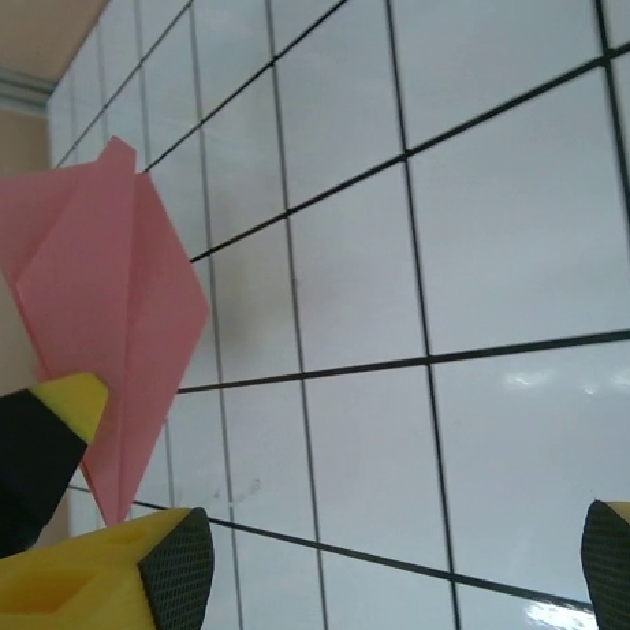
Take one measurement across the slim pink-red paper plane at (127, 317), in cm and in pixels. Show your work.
True span ~ 9.2 cm
Edge pixels: (37, 354), (200, 288)
Span in the image = sqrt((200 - 37)**2 + (354 - 288)**2) = 176 px
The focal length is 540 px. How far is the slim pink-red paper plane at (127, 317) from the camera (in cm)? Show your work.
Distance from the camera = focal length * true span / span in the image = 540 * 9.2 / 176 = 28.2 cm
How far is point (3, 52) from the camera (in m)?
0.668
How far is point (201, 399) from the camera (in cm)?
41.6
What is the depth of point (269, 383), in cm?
34.9
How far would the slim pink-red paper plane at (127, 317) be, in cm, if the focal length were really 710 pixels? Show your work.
Distance from the camera = focal length * true span / span in the image = 710 * 9.2 / 176 = 37.1 cm
